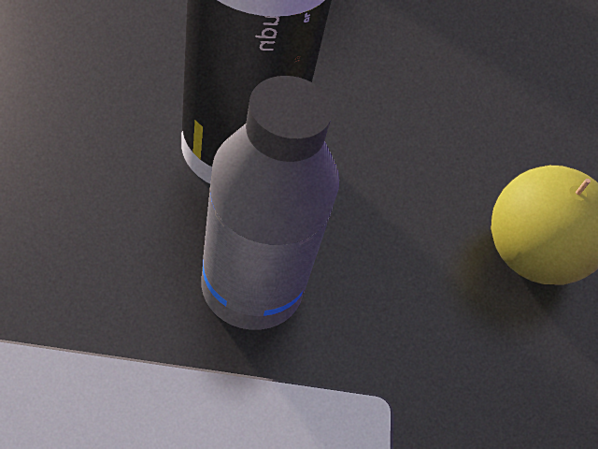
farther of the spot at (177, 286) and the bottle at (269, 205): The spot at (177, 286).
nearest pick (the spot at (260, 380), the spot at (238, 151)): The spot at (238, 151).
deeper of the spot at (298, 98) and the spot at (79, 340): The spot at (79, 340).
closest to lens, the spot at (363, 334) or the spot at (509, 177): The spot at (363, 334).
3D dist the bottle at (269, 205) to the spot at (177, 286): 105 millimetres.
